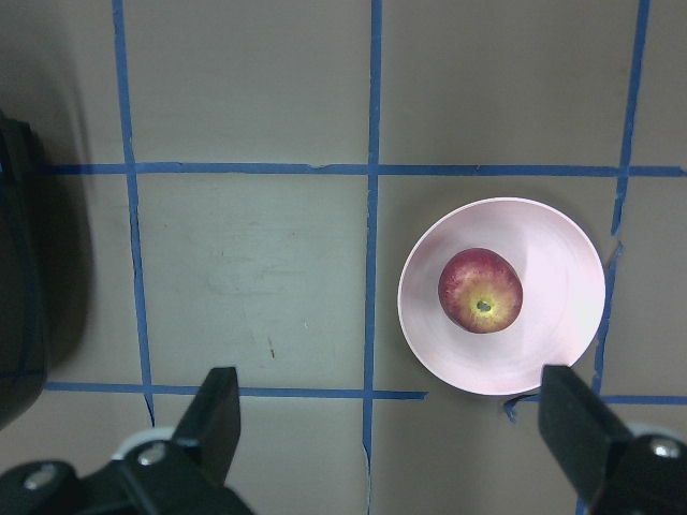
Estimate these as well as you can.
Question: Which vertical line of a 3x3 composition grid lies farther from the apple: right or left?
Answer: Left.

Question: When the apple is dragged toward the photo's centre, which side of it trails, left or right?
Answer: Right.

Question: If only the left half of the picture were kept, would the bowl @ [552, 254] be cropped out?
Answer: Yes.

